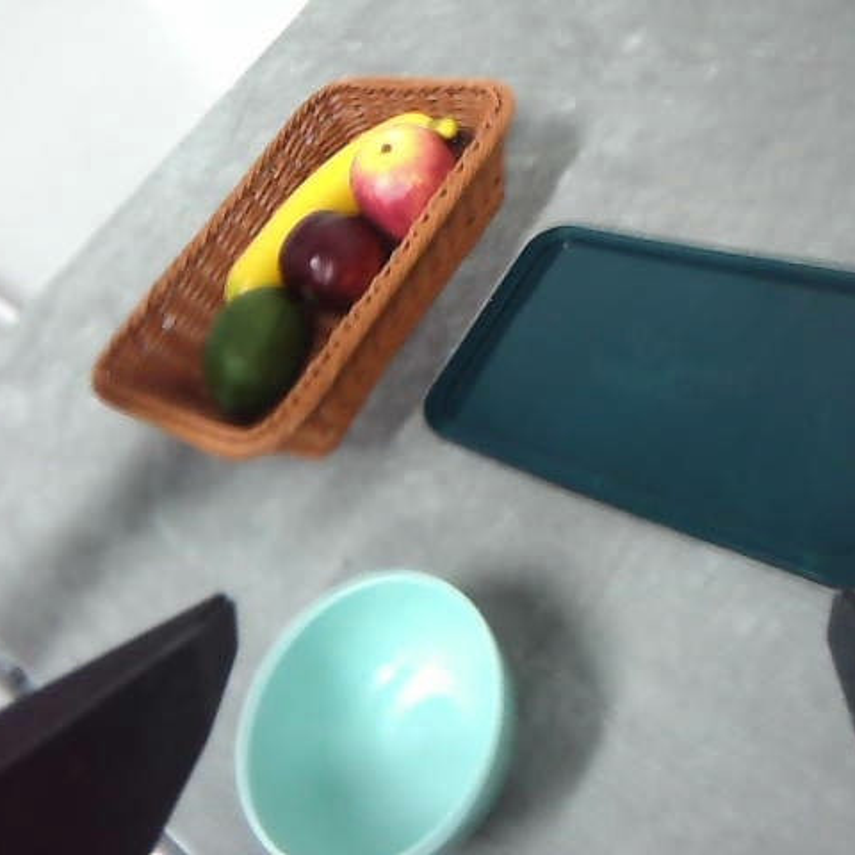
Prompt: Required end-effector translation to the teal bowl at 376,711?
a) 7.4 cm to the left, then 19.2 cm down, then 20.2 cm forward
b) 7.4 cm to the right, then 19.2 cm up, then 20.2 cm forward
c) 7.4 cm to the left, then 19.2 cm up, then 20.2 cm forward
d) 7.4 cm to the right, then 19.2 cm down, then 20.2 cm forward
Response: a

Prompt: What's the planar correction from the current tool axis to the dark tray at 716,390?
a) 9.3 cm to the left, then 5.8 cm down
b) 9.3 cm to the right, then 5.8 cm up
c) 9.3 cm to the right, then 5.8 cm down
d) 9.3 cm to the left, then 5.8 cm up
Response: c

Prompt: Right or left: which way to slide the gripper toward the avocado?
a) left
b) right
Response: a

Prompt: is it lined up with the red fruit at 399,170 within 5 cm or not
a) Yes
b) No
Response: b

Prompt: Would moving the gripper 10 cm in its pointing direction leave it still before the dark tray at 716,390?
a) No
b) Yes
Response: b

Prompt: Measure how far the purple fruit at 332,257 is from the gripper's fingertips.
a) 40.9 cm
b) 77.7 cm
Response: a

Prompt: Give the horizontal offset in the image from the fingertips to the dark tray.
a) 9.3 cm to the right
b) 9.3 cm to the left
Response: a

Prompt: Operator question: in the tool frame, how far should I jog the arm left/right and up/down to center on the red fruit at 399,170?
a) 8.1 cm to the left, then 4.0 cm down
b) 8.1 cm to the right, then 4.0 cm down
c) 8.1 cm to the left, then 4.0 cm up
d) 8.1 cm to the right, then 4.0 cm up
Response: c

